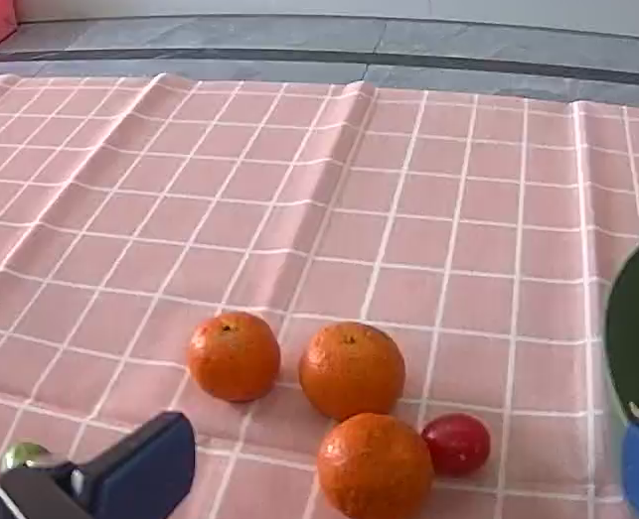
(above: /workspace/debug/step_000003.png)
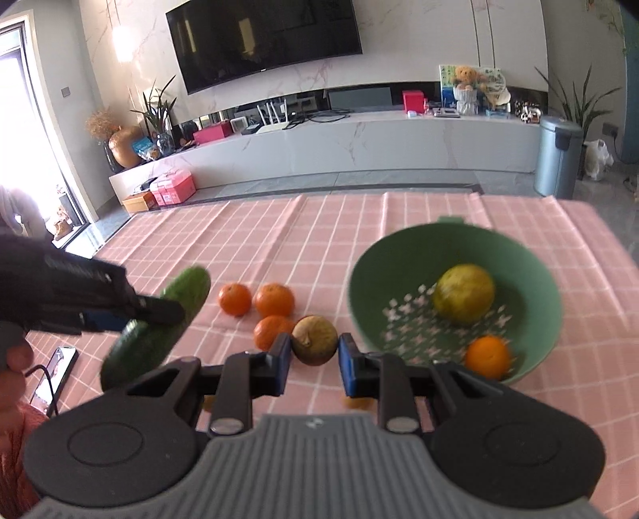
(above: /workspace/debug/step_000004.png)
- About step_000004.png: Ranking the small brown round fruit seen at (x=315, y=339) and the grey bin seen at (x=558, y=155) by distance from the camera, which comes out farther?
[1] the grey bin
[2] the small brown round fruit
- 1
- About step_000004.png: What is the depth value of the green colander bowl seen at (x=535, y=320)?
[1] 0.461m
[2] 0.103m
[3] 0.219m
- 3
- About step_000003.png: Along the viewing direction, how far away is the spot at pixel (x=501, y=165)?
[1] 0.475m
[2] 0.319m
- 1
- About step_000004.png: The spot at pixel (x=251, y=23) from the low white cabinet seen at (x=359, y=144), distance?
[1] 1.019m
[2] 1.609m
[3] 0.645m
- 1
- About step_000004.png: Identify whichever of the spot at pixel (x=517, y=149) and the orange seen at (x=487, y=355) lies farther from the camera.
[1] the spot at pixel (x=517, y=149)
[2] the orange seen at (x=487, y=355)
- 1
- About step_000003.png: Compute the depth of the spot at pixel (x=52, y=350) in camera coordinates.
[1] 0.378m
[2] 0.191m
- 1
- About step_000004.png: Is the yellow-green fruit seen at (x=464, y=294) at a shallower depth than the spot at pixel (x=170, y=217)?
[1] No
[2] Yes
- 2
